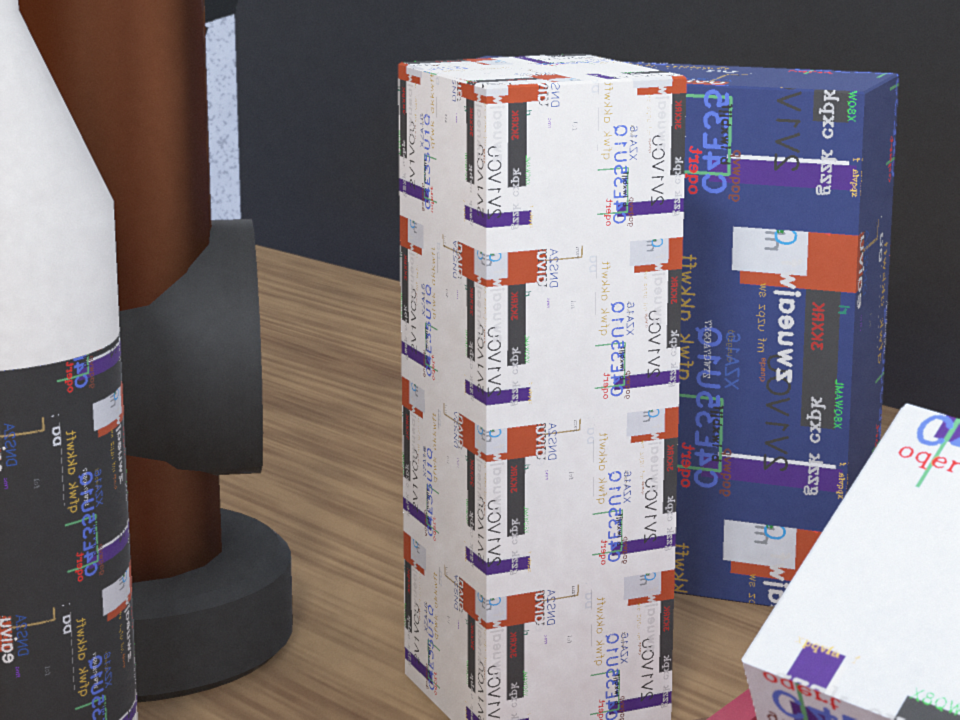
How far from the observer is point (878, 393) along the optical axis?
0.783 metres

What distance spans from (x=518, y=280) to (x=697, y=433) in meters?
0.177

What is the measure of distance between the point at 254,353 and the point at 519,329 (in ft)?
0.346

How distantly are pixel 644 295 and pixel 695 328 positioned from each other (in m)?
0.130

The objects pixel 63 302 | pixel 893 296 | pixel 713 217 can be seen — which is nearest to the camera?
pixel 63 302

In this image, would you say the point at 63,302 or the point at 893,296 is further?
the point at 893,296

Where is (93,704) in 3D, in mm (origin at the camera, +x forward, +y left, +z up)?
(553, 105, -94)

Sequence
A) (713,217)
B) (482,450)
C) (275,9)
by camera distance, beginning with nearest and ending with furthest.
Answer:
(482,450), (713,217), (275,9)

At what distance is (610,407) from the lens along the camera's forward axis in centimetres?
62.8

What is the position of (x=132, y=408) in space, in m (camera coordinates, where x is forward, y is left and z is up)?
(0.668, 0.114, -0.016)

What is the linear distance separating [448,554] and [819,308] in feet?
0.569

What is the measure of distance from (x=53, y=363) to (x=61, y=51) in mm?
146

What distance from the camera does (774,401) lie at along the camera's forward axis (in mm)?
745

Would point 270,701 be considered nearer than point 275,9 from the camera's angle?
Yes

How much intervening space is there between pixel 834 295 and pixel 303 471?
298 millimetres

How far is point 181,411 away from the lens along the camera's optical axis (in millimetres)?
671

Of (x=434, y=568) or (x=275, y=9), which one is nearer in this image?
(x=434, y=568)

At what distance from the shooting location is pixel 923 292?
1.125 m

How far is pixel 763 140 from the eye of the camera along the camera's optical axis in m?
0.724

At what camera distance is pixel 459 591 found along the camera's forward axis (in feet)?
2.120

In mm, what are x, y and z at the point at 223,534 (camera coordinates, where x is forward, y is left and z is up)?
(740, 93, -63)

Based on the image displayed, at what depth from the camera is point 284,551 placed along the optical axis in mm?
728

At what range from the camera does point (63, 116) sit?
1.742 ft
